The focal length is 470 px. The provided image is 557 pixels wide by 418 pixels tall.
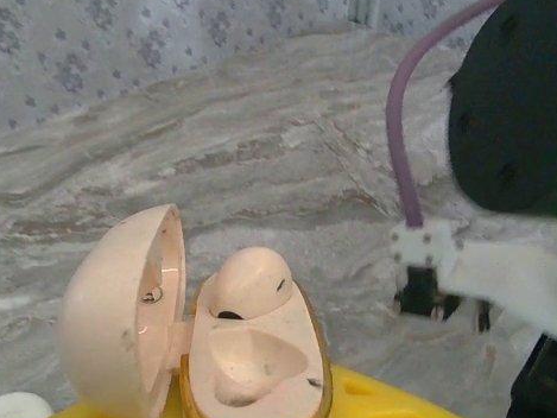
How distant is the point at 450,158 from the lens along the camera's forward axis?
0.459ft

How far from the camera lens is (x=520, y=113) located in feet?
0.372

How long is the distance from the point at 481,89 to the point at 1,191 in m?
0.431

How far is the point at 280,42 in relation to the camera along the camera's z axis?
2.420 ft

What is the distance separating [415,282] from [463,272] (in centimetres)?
2.0

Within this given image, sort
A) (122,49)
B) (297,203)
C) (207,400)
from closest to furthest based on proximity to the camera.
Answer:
(207,400), (297,203), (122,49)

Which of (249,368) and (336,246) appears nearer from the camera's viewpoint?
(249,368)

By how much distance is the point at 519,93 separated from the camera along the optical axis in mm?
114

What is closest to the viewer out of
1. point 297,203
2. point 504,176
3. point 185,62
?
point 504,176

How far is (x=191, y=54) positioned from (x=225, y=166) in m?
0.292

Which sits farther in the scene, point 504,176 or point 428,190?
point 428,190

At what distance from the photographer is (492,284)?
0.190 metres

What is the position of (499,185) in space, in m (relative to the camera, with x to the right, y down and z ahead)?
(0.054, -0.006, 0.118)

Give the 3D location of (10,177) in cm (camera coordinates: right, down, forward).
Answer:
(-26.5, -3.1, 44.2)

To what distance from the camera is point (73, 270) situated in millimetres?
343

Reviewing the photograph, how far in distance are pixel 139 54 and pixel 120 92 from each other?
0.185 ft

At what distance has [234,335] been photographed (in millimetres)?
75

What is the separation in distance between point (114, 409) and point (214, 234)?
1.053 feet

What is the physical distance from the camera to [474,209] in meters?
0.404

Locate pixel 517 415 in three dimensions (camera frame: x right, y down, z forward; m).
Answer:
(0.090, 0.078, 0.179)

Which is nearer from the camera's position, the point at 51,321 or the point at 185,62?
the point at 51,321

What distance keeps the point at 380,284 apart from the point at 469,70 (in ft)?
0.732

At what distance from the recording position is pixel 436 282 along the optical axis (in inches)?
7.83
